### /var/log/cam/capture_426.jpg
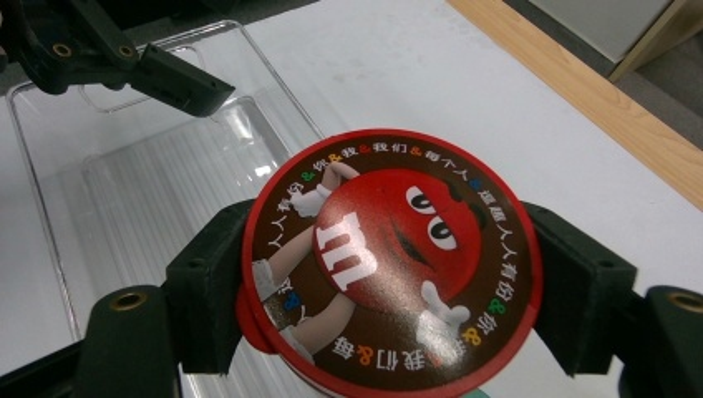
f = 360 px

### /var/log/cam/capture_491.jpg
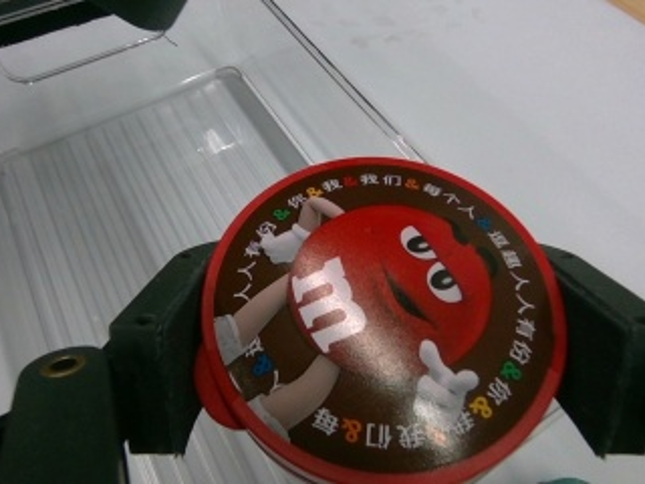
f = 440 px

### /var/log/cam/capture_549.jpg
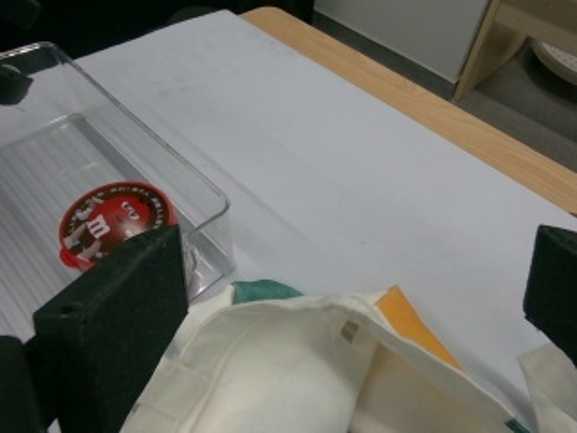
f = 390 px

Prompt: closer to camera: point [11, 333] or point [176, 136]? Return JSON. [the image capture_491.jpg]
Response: {"answer": "point [11, 333]"}

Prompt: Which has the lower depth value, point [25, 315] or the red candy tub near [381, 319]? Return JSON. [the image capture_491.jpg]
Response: {"answer": "red candy tub near [381, 319]"}

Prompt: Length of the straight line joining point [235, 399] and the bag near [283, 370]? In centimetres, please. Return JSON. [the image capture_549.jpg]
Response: {"answer_cm": 2.9}

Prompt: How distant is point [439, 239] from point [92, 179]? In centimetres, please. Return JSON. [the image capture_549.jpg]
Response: {"answer_cm": 31.4}

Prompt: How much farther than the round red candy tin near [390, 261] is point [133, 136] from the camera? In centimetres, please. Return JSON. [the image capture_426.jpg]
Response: {"answer_cm": 24.1}

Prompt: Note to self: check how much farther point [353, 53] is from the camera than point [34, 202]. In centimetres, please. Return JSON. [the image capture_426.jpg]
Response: {"answer_cm": 10.4}

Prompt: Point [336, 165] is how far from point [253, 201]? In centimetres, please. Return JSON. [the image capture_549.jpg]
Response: {"answer_cm": 9.3}

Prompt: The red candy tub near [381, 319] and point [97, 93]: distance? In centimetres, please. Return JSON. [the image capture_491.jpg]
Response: {"answer_cm": 28.0}

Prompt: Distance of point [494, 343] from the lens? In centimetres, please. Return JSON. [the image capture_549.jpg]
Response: {"answer_cm": 27.8}

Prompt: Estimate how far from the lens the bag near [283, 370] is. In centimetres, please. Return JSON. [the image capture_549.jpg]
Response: {"answer_cm": 21.6}

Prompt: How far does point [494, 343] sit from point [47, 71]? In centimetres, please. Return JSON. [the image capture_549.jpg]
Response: {"answer_cm": 45.2}

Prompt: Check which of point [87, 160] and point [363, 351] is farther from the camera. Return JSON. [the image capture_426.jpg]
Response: {"answer": "point [87, 160]"}

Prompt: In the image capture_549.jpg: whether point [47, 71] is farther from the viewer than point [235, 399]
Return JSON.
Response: {"answer": true}

